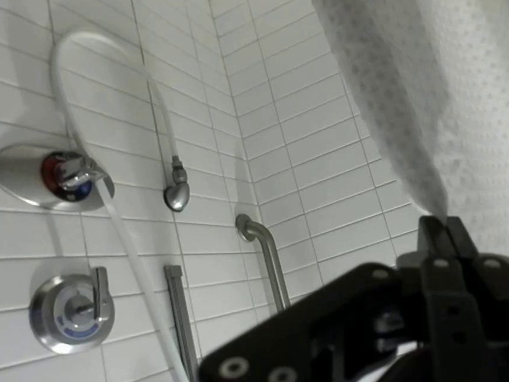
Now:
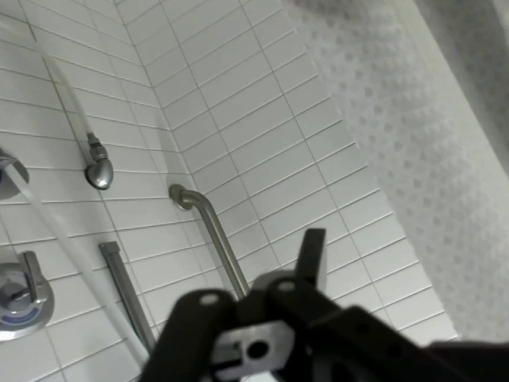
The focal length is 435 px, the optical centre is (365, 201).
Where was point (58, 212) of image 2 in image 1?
[133, 229]
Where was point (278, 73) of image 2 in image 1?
[358, 118]
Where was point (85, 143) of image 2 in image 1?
[169, 165]
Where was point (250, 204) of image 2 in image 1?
[310, 244]
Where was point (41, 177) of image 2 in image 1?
[125, 193]
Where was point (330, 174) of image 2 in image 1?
[396, 226]
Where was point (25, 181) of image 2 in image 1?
[111, 195]
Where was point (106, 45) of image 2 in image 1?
[203, 74]
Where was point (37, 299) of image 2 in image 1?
[100, 317]
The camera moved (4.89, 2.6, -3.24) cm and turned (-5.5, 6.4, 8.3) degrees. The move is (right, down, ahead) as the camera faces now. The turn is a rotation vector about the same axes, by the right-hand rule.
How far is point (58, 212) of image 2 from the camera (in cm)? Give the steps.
In image 1: (133, 229)
Lens distortion: small
Corrected for the turn = (133, 229) rotated by (5.5, -6.4, -8.3) degrees = (72, 227)
Parallax in y = 227 − 212 = 15 px
Pixels from centre = 227 − 201 = 26 px
Depth = (focal length × move down − pixels from centre × move ahead) ÷ parallax = (435 × 2.6 − 26 × (-3.24)) ÷ 15 = (1131 − (-84.24)) ÷ 15 = 1215.24 ÷ 15 = 81.0 cm
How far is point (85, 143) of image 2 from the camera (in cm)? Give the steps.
In image 1: (169, 165)
Lens distortion: small
Corrected for the turn = (169, 165) rotated by (5.5, -6.4, -8.3) degrees = (98, 154)
Parallax in x = 98 − 85 = 13 px
Pixels from centre = 98 − 365 = -267 px
Depth = (focal length × move right − pixels from centre × move ahead) ÷ parallax = (435 × 4.89 − (-267) × (-3.24)) ÷ 13 = (2127.15 − 865.08) ÷ 13 = 1262.07 ÷ 13 = 97.1 cm
